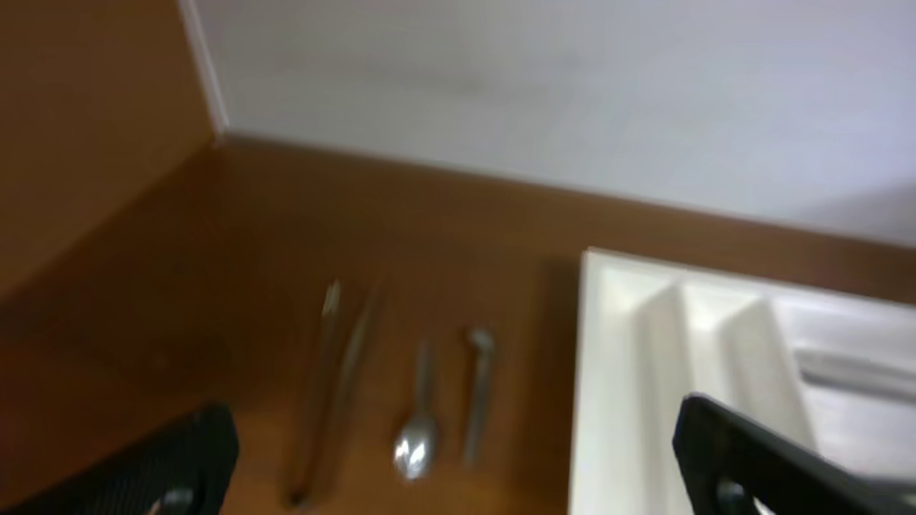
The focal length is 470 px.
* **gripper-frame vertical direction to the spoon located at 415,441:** down
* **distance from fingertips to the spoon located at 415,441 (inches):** 11.9
